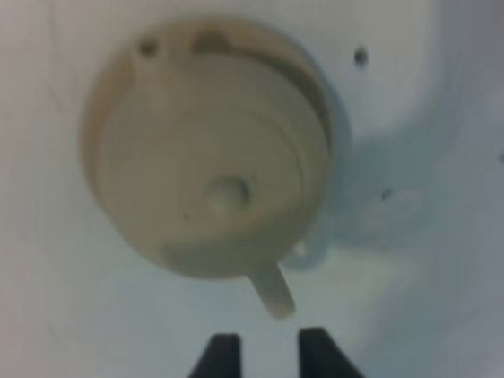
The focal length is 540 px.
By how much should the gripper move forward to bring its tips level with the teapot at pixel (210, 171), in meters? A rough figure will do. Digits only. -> 0.08
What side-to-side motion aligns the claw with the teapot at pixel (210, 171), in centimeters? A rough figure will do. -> left by 1
